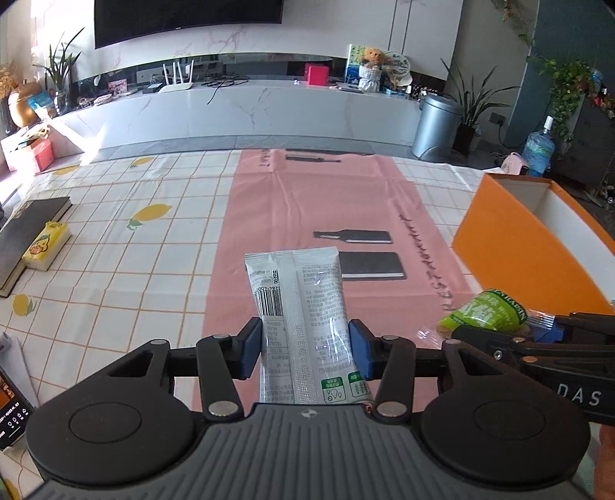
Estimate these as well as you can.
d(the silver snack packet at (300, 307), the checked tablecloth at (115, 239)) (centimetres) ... 30
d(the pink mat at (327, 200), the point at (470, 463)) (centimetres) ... 38
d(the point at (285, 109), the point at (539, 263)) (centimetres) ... 158
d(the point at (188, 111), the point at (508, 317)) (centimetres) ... 173
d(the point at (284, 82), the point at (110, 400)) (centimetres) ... 185
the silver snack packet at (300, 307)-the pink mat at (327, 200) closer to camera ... silver snack packet
